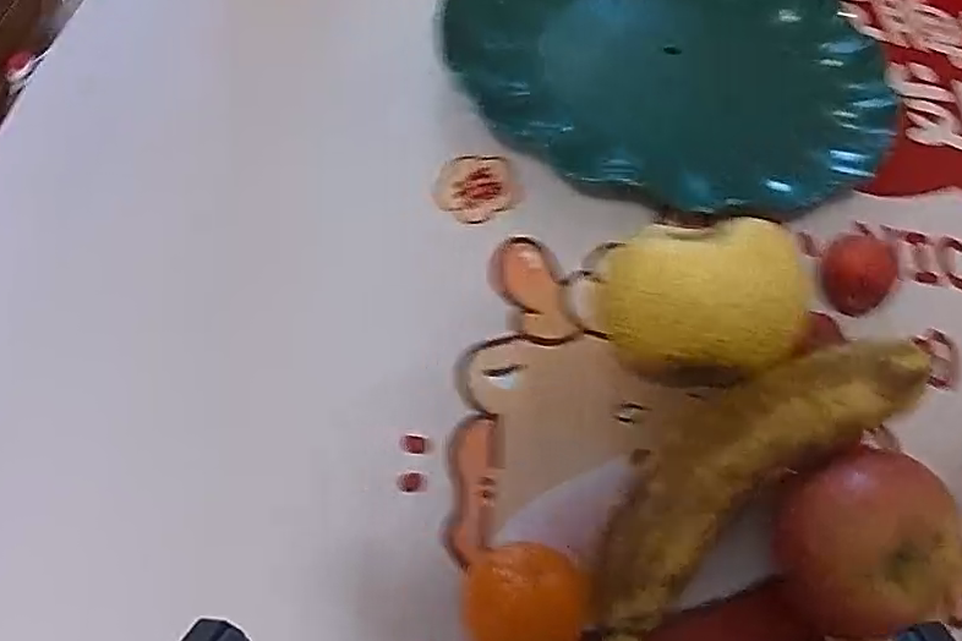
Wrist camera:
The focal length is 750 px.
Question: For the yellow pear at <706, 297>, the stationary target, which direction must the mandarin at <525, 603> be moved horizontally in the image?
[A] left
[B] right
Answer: B

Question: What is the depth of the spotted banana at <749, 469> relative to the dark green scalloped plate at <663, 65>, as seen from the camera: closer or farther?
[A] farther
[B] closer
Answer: B

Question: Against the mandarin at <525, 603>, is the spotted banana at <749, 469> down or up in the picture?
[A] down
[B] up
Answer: B

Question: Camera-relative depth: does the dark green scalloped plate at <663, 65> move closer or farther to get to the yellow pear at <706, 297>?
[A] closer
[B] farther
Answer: A

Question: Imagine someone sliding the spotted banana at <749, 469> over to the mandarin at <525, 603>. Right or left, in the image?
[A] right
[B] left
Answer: B

